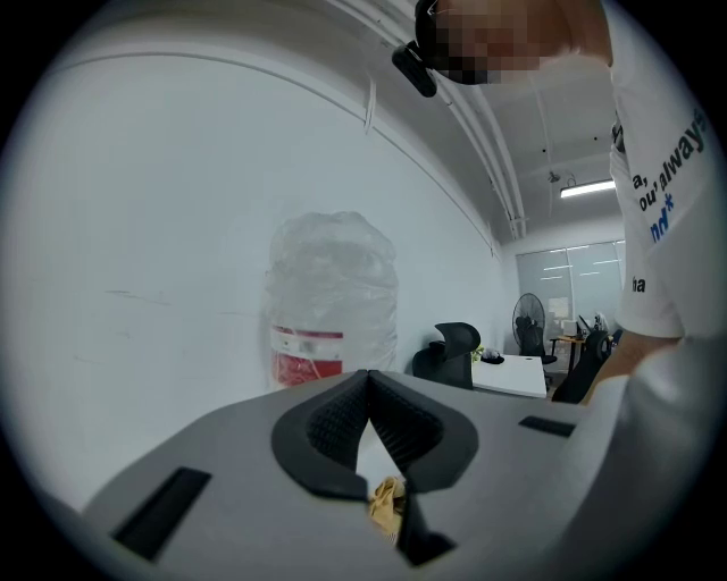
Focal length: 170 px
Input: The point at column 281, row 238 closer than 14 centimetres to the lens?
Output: Nope.
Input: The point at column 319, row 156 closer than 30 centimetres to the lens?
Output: Nope.
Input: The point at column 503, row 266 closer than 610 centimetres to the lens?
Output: Yep.
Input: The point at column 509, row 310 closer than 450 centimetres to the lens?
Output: Yep.
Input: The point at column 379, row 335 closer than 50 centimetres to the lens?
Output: Yep.
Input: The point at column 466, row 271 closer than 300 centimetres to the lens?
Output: Yep.
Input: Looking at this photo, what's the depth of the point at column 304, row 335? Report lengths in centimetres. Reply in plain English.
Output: It's about 23 centimetres away.
